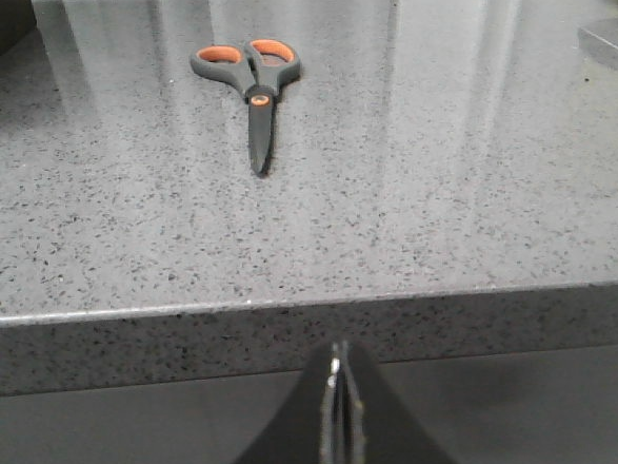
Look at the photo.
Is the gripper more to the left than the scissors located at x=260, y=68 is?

no

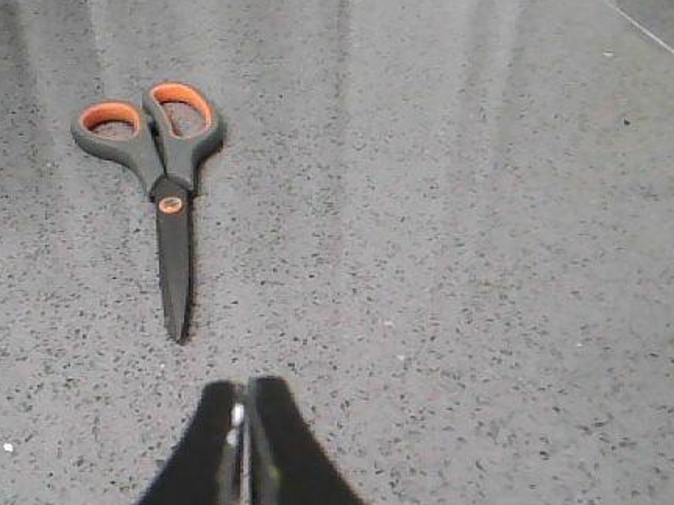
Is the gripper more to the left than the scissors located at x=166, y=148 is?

no

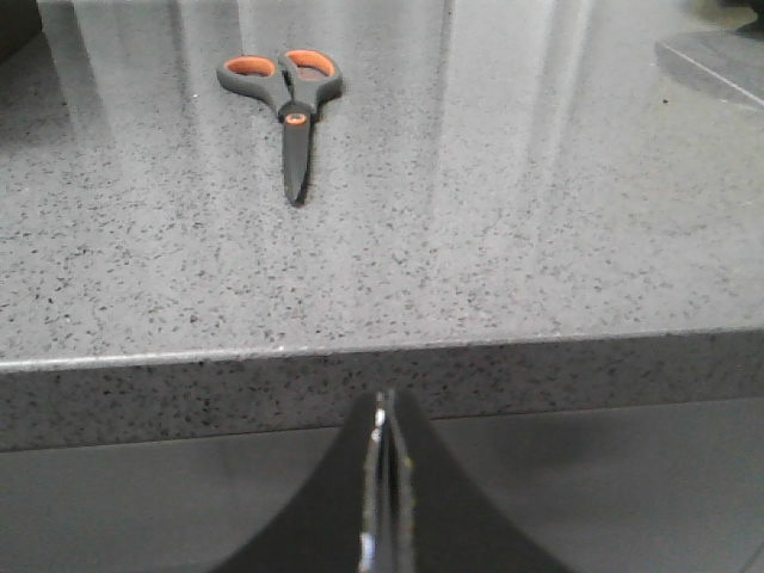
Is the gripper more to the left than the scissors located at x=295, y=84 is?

no

